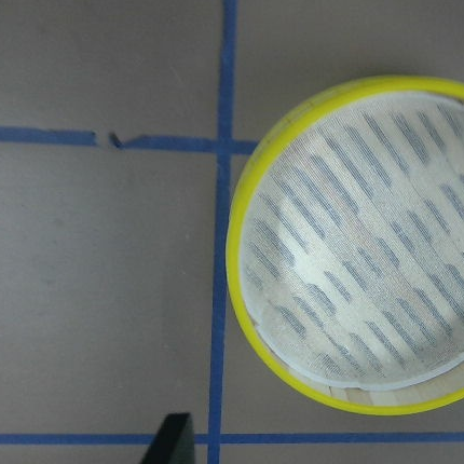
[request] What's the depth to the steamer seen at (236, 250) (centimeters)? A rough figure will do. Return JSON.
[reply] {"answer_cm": 30}
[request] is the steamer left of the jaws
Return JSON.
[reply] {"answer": true}
